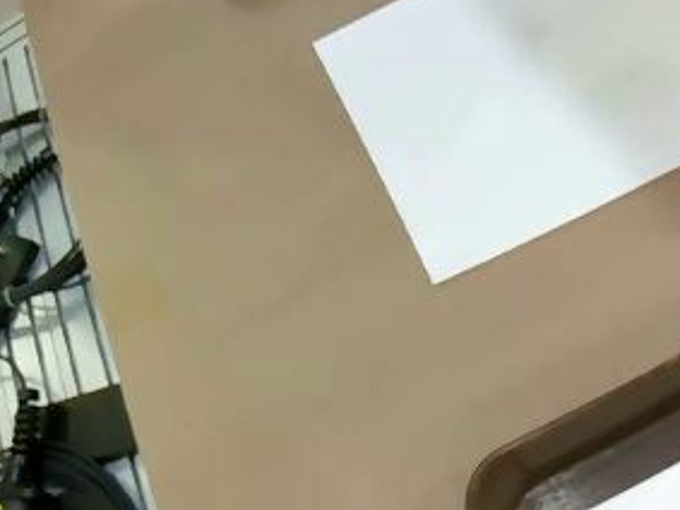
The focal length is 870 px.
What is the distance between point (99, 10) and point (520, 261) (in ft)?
1.39

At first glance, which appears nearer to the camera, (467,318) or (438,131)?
(467,318)

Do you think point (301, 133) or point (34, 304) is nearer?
point (301, 133)

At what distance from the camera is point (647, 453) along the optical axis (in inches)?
16.30

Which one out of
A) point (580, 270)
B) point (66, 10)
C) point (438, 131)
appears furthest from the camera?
point (66, 10)

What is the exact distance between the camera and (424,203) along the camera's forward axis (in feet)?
1.72

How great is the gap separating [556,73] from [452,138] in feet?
0.26

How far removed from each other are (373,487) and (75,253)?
403 millimetres

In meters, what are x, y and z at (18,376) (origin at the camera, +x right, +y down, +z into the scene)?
(-0.278, 0.105, 0.712)

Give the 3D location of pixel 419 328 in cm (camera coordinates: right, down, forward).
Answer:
(4.5, 4.1, 48.9)

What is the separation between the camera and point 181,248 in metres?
0.56

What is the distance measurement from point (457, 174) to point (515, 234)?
0.06m

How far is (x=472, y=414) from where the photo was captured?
0.46 m

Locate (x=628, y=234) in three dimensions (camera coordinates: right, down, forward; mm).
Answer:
(164, -13, 476)

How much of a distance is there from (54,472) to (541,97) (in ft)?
1.54

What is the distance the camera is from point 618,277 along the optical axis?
467 millimetres

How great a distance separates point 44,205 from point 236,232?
0.35 meters

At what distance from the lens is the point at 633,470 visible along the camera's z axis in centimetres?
41.3

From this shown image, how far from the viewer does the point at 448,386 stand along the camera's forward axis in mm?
470

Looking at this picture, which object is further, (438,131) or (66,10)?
(66,10)

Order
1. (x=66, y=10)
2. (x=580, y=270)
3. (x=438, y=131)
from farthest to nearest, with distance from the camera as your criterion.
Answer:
(x=66, y=10) → (x=438, y=131) → (x=580, y=270)

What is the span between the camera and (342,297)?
0.51 metres

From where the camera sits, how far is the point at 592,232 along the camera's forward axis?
48.3 cm
